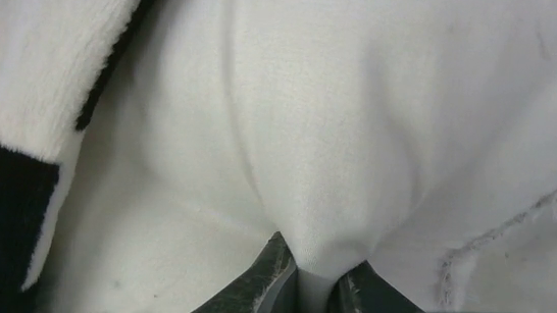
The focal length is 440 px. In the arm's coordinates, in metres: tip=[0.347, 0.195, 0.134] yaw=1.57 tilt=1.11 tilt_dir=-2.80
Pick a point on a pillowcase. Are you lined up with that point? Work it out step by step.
Pillowcase: at (332, 99)
Going straight down, the gripper lands at: (427, 245)
Offset right in the image ≈ 0.009 m (measured in the arm's xy plane; from this camera angle, the point appears left of the landing spot)
Offset up in the image ≈ 0.049 m
Image right, in the arm's axes = (cos(yaw), sin(yaw)) = (cos(1.57), sin(1.57)) = (0.001, 1.000)
Image up, in the arm's axes = (-sin(yaw), cos(yaw)) = (-1.000, 0.001)
Move = offset right × image right + offset up × image up = 0.009 × (0.001, 1.000) + 0.049 × (-1.000, 0.001) = (-0.049, 0.009) m
New position = tip + move = (0.347, 0.195) + (-0.049, 0.009) = (0.298, 0.204) m
Distance to move = √((-0.049)² + 0.009²) = 0.050 m
Lined up (within 0.02 m)? 0.050 ≥ 0.02, so no
